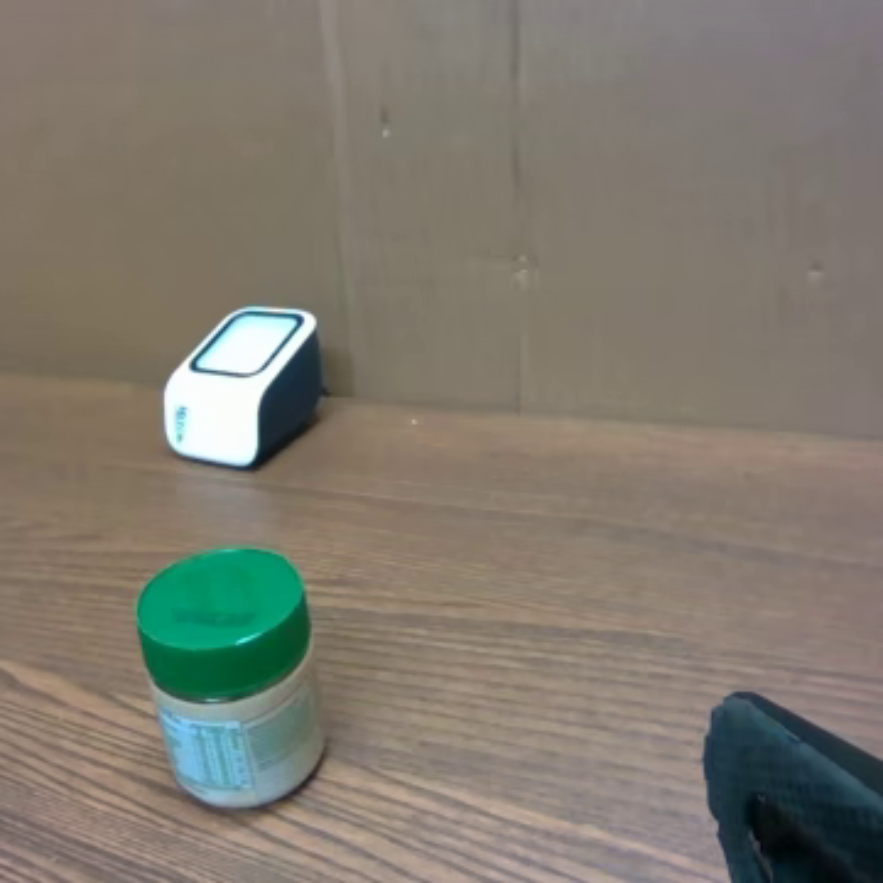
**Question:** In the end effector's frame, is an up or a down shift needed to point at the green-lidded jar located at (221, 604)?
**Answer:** down

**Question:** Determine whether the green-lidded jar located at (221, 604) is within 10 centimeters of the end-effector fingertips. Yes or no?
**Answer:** no

